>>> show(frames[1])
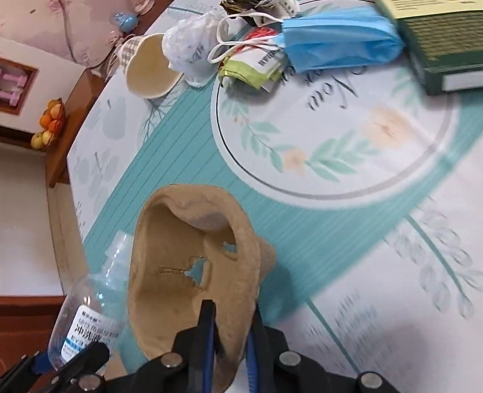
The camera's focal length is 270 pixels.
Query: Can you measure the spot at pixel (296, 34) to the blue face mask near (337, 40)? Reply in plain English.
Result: The real-world distance between the spot at pixel (296, 34) and the blue face mask near (337, 40) is approximately 27 millimeters.
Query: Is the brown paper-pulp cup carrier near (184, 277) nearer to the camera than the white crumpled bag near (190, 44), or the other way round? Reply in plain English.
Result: Between the white crumpled bag near (190, 44) and the brown paper-pulp cup carrier near (184, 277), the lens is nearest to the brown paper-pulp cup carrier.
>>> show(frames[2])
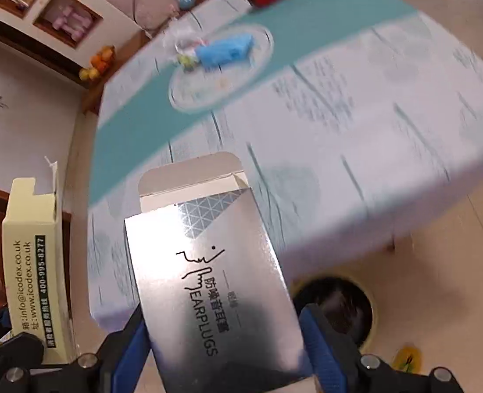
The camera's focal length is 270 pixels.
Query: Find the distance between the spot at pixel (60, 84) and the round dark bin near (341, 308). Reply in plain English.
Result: A straight line from the spot at pixel (60, 84) to the round dark bin near (341, 308) would be 3536 millimeters long.
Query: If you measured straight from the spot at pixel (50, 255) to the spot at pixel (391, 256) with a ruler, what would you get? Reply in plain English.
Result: The direct distance between the spot at pixel (50, 255) and the spot at pixel (391, 256) works out to 862 millimeters.
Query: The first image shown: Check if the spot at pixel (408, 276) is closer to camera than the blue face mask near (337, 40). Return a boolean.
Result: True
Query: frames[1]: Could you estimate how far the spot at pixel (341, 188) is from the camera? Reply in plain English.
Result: The spot at pixel (341, 188) is at a depth of 159 millimeters.
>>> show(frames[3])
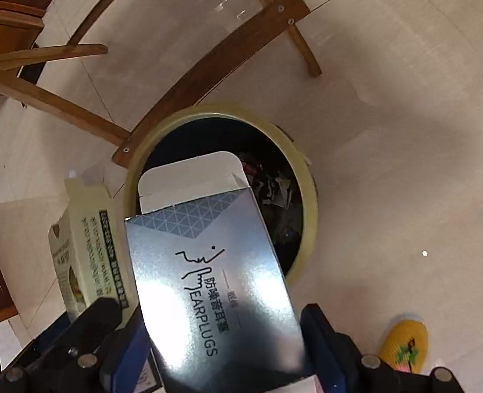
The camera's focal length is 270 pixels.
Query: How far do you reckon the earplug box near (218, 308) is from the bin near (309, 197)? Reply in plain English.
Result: The direct distance between the earplug box near (218, 308) and the bin near (309, 197) works out to 167 millimeters.
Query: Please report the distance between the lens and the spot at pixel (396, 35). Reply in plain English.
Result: The spot at pixel (396, 35) lies at roughly 383 millimeters from the camera.
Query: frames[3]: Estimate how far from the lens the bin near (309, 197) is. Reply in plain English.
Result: The estimated depth of the bin near (309, 197) from the camera is 245 millimeters.
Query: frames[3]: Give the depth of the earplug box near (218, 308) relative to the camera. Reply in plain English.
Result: The photo places the earplug box near (218, 308) at a depth of 101 millimeters.
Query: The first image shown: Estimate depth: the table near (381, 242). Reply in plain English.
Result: The table near (381, 242) appears at a camera distance of 139 millimeters.
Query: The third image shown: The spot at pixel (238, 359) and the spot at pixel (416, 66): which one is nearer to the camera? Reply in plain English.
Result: Out of the spot at pixel (238, 359) and the spot at pixel (416, 66), closest to the camera is the spot at pixel (238, 359).
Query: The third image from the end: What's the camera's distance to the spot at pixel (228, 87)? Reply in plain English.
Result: The camera's distance to the spot at pixel (228, 87) comes out to 230 millimeters.
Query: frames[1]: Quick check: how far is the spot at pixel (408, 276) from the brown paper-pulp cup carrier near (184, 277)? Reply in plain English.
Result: In the real scene, the spot at pixel (408, 276) and the brown paper-pulp cup carrier near (184, 277) are separated by 137 millimeters, point to point.
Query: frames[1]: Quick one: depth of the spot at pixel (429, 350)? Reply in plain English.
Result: The spot at pixel (429, 350) appears at a camera distance of 106 millimeters.
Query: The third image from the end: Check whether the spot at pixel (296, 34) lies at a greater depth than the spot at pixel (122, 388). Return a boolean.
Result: True
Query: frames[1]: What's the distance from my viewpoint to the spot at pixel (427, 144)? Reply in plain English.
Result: Along the camera's viewing axis, the spot at pixel (427, 144) is 133 millimeters out.
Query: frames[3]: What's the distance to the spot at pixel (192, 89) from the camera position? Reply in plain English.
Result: The distance between the lens and the spot at pixel (192, 89) is 387 millimeters.
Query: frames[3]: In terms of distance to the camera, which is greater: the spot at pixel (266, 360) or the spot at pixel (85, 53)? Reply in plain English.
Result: Between the spot at pixel (266, 360) and the spot at pixel (85, 53), the object deeper in the scene is the spot at pixel (85, 53).
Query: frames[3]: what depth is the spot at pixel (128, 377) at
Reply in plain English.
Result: The distance between the lens and the spot at pixel (128, 377) is 72 millimeters.
